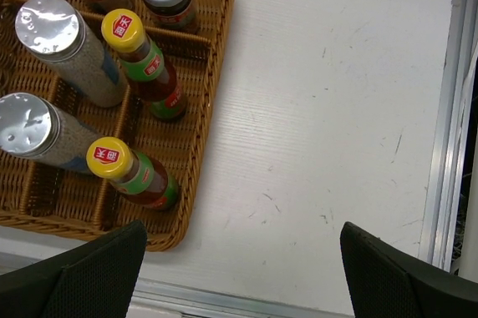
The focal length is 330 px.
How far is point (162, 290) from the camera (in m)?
0.441
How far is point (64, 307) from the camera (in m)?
0.087
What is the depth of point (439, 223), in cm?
47.7
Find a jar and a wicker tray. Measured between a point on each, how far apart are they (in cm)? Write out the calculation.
Jar: at (52, 30), depth ≈ 30.1 cm
Wicker tray: at (33, 197), depth ≈ 39.4 cm
Offset across the image ≈ 17.6 cm
Depth offset = 39.4 − 30.1 = 9.3 cm
Straight-line distance = √(offset across the image² + depth offset²) = √(17.6² + 9.3²) = 19.9 cm
